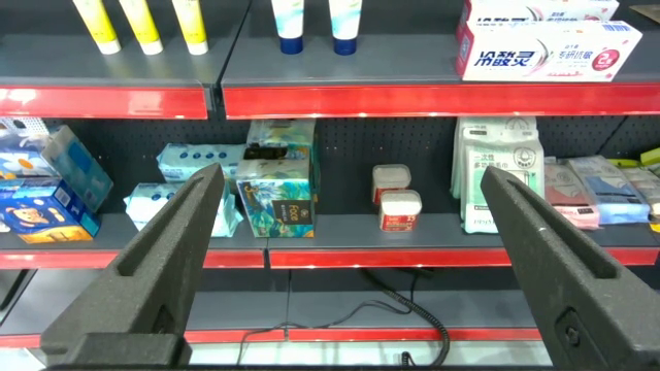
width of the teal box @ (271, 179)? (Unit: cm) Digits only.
12.8
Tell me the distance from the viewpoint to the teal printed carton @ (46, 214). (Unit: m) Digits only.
0.666
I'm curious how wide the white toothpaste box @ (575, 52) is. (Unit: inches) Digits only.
2.7
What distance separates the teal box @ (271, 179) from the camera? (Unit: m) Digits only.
0.595
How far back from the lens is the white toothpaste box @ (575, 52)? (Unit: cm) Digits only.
40.3
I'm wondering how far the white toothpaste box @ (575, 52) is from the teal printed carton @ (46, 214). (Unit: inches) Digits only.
36.5
